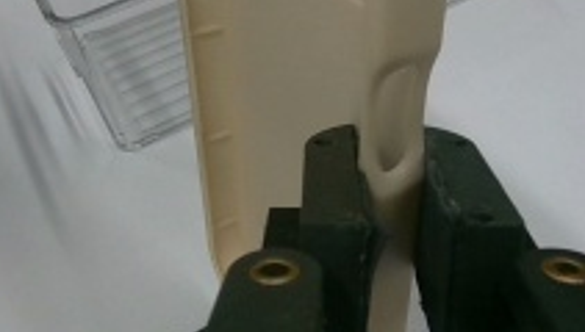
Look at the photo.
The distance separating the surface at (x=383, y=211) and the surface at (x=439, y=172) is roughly 0.01 m.
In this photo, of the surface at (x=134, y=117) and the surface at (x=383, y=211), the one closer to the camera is the surface at (x=383, y=211).
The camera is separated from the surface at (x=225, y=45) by 0.13 m.
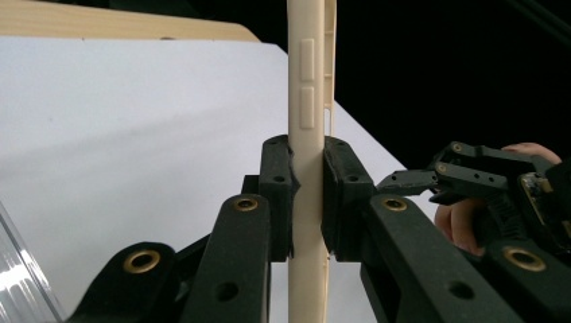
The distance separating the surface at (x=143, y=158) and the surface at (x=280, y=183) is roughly 0.23 m.
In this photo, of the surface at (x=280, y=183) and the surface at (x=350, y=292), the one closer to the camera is the surface at (x=280, y=183).
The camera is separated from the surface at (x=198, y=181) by 0.29 m.
